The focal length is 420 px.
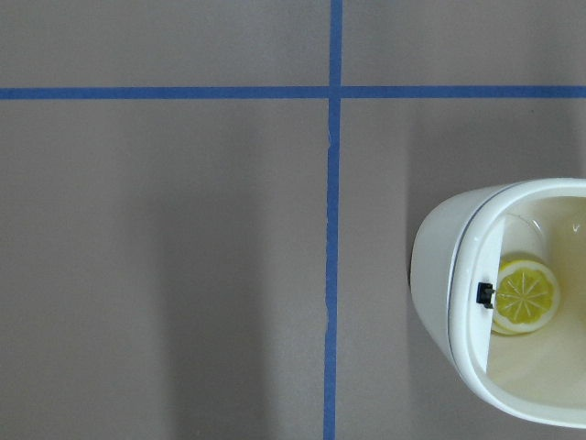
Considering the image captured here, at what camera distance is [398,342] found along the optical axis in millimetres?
364

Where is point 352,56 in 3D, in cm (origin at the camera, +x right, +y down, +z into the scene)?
(5.0, -13.7, 35.6)

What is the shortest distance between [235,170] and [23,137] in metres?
0.191

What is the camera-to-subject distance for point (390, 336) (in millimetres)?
364

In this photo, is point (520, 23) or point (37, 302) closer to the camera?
point (520, 23)

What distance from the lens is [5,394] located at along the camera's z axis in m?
0.381

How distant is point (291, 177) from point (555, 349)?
256mm

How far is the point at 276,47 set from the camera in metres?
0.359

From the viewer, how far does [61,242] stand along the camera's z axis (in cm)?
37.4

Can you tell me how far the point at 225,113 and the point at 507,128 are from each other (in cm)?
23.8

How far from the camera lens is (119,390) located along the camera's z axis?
1.235 ft

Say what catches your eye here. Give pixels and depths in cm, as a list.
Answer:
- yellow lemon slice [526,295]: 34.3 cm
- separate cream container [439,276]: 25.4 cm

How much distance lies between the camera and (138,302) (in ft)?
1.222

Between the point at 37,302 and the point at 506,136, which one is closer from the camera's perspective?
the point at 506,136

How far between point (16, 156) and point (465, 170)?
1.280ft

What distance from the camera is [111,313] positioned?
0.374 metres

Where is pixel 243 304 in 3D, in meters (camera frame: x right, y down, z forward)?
(-0.044, 0.075, 0.369)
